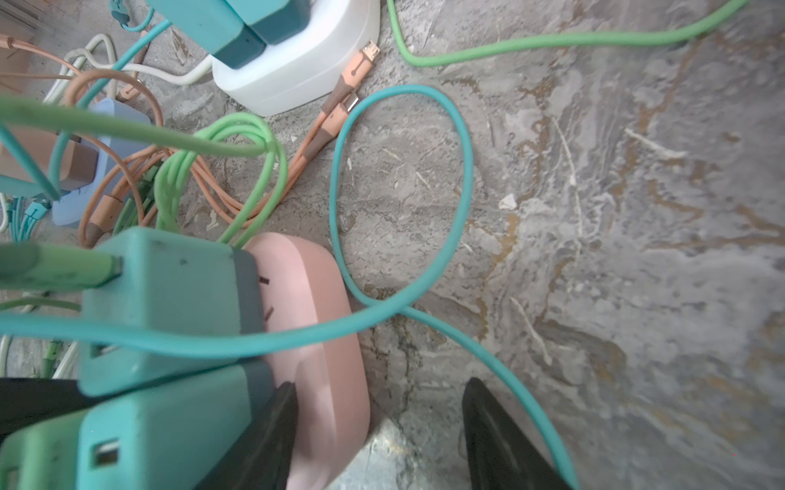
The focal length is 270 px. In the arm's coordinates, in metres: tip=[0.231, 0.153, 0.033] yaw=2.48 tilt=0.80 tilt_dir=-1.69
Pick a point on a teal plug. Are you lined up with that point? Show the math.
Teal plug: pixel (186, 284)
Where the gripper would land if lowered straight down: (396, 378)
Offset right in the picture ≈ -0.038 m
Offset up in the picture ≈ 0.035 m
Picture right, in the arm's axes = (cos(yaw), sin(yaw)) = (cos(2.48), sin(2.48)) = (-0.789, 0.614)
Picture up, in the arm's axes = (-sin(yaw), cos(yaw)) = (-0.614, -0.789)
Move = offset right × picture right + offset up × picture up = -0.038 × (-0.789, 0.614) + 0.035 × (-0.614, -0.789) = (0.008, -0.051) m
Goal = tip + move = (0.231, 0.153) + (0.008, -0.051) = (0.239, 0.102) m
Length of the move = √(0.008² + (-0.051)²) = 0.052 m
Lined up (within 0.02 m)? 0.052 ≥ 0.02, so no
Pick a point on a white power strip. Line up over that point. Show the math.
White power strip: pixel (295, 72)
Where the gripper would land if lowered straight down: (396, 378)
Offset right in the picture ≈ -0.040 m
Offset up in the picture ≈ 0.134 m
Picture right, in the arm's axes = (cos(yaw), sin(yaw)) = (cos(2.48), sin(2.48)) = (-0.789, 0.614)
Picture up, in the arm's axes = (-sin(yaw), cos(yaw)) = (-0.614, -0.789)
Move = offset right × picture right + offset up × picture up = -0.040 × (-0.789, 0.614) + 0.134 × (-0.614, -0.789) = (-0.051, -0.130) m
Goal = tip + move = (0.231, 0.153) + (-0.051, -0.130) = (0.180, 0.023) m
Length of the move = √((-0.051)² + (-0.130)²) = 0.140 m
Lined up before moving (within 0.02 m)? 0.140 ≥ 0.02, so no
